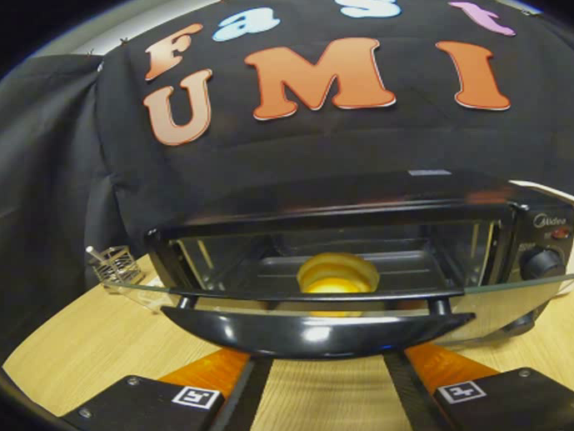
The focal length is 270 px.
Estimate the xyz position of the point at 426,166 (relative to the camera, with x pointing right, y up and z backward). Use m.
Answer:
(0.381, 0.167, -0.679)

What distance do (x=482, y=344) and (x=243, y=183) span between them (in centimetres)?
79.6

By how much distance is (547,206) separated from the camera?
0.122 meters

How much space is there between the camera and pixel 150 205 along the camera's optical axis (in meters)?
1.021

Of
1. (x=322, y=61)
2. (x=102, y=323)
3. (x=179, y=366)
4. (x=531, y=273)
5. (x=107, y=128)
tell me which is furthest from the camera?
(x=107, y=128)

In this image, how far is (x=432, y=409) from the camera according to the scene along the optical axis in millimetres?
55

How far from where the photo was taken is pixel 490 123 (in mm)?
568

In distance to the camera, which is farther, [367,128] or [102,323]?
[367,128]

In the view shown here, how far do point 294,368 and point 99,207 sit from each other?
1.110m

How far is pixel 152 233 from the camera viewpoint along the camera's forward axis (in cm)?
23.2

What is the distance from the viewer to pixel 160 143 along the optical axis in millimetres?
903

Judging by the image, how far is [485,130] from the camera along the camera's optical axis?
58.1cm

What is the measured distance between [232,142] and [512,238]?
808 mm

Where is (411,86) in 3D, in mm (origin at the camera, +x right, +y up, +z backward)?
(316, 414, -608)

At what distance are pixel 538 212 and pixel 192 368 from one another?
226 millimetres

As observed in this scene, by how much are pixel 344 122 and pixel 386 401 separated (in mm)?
724

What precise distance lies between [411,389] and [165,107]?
1.050 m

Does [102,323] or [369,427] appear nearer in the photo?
[369,427]

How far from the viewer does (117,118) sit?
914 millimetres

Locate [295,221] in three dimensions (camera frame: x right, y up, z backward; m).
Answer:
(0.006, -0.005, -0.195)

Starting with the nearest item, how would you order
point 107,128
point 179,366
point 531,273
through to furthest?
1. point 531,273
2. point 179,366
3. point 107,128

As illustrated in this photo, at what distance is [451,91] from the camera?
57.5 cm
